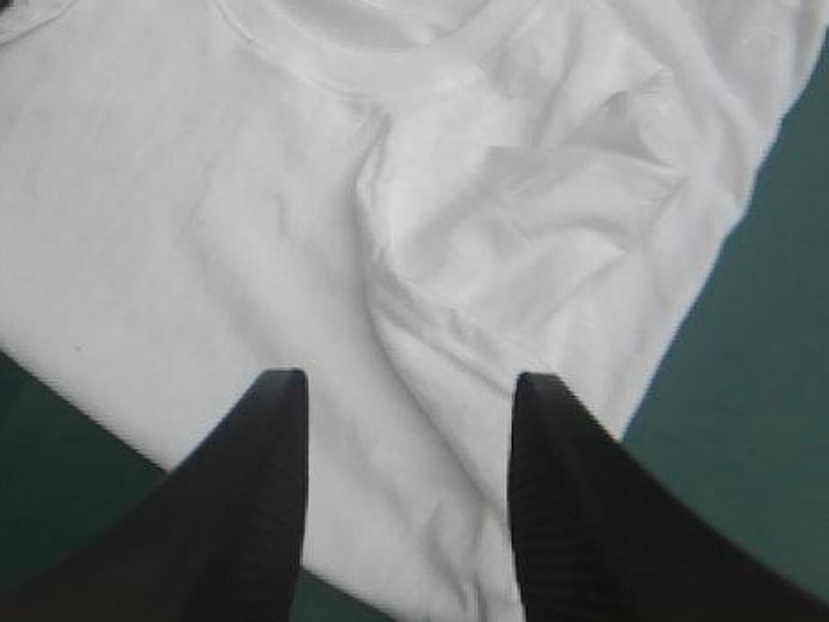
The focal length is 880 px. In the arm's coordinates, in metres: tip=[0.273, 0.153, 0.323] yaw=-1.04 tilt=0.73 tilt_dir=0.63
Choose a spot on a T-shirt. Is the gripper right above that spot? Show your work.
T-shirt: pixel (186, 175)
Spot straight below the gripper: (449, 505)
Offset right in the image: about -0.117 m
Offset up in the image: about 0.138 m
Image right, in the arm's axes = (cos(yaw), sin(yaw)) = (cos(-1.04), sin(-1.04)) = (0.506, -0.862)
Image up, in the arm's axes = (-sin(yaw), cos(yaw)) = (0.862, 0.506)
Move = offset right * image right + offset up * image up = -0.117 * (0.506, -0.862) + 0.138 * (0.862, 0.506) = (0.060, 0.171) m
New position = tip + move = (0.273, 0.153) + (0.060, 0.171) = (0.333, 0.324) m
Distance to move = sqrt(0.060^2 + 0.171^2) = 0.181 m
Lined up (within 0.02 m)? 0.181 >= 0.02, so no
